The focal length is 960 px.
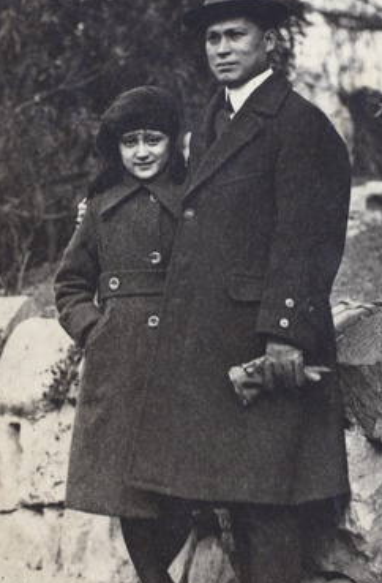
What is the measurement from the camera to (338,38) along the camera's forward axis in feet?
20.5

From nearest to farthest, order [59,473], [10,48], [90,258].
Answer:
[90,258] → [59,473] → [10,48]

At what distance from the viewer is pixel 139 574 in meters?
3.27

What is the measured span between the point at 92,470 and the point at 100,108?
13.3ft

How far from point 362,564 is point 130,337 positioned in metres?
1.03

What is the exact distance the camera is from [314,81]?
6.49 m

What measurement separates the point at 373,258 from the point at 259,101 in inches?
137

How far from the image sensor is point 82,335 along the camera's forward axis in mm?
3290

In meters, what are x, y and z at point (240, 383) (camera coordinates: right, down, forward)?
(0.14, 0.27, 2.78)

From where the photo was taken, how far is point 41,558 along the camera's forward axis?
432 cm

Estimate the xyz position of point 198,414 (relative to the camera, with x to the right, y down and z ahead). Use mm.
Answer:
(21, 367, 2850)

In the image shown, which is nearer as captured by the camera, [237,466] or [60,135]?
[237,466]

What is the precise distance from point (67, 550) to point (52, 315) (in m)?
1.72

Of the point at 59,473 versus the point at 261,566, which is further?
the point at 59,473

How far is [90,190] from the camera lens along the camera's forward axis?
3.41 meters

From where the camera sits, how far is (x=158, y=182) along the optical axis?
129 inches

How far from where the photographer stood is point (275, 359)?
2.70 meters

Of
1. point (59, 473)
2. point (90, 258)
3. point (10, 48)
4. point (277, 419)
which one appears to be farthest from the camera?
point (10, 48)

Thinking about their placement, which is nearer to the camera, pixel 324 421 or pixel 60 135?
pixel 324 421

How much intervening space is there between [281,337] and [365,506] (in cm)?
68

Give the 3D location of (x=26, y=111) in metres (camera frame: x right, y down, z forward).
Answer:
(-1.16, -1.26, 6.69)

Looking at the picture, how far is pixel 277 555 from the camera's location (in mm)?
2856

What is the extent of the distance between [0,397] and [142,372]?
1935 millimetres
